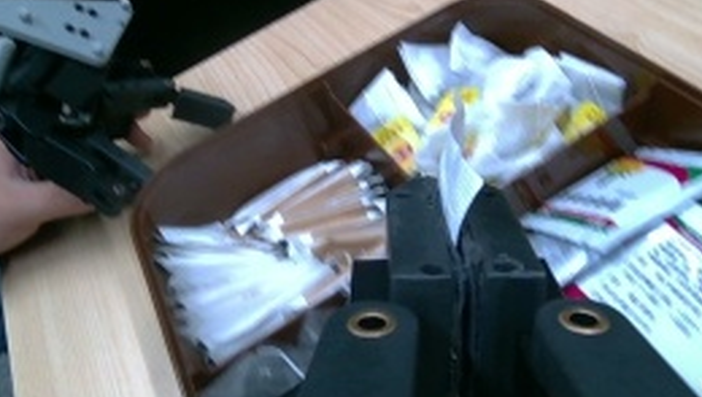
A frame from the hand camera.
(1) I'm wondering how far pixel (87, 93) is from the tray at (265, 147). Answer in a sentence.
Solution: The vector from the tray at (265, 147) to pixel (87, 93) has a length of 100mm.
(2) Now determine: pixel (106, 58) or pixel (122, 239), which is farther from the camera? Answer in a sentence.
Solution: As for pixel (106, 58) and pixel (122, 239), the farther away is pixel (122, 239).
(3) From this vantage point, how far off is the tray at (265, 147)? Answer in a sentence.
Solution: The camera is separated from the tray at (265, 147) by 342mm.
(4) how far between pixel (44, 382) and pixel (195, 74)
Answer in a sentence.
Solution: As the crow flies, pixel (44, 382) to pixel (195, 74) is 259mm.
